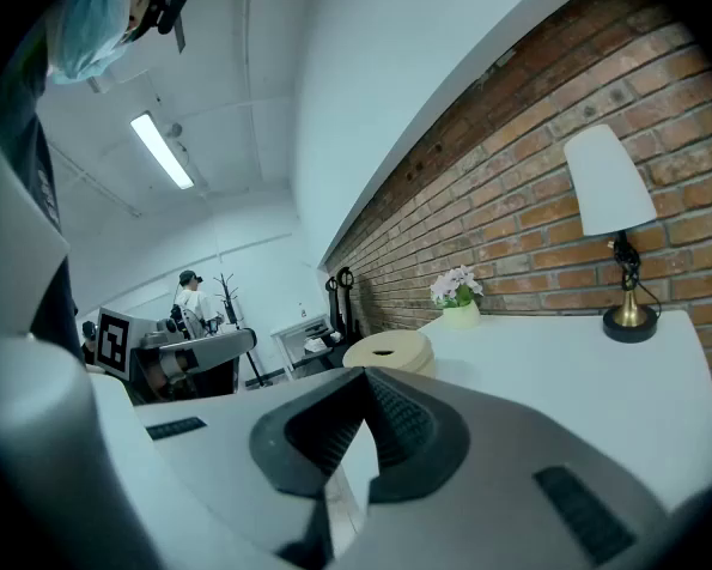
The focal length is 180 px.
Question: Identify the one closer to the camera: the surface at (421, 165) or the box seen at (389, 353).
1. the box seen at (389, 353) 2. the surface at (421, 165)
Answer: 1

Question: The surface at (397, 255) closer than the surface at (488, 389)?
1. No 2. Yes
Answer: 1

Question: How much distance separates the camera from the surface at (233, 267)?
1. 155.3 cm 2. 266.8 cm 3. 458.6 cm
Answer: 2

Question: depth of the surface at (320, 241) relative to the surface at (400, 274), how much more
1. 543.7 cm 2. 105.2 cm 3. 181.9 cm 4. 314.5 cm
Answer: 2

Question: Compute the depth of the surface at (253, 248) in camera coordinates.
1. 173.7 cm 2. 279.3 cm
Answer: 2

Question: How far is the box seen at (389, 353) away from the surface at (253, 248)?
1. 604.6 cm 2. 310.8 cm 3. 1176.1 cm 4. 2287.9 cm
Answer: 2

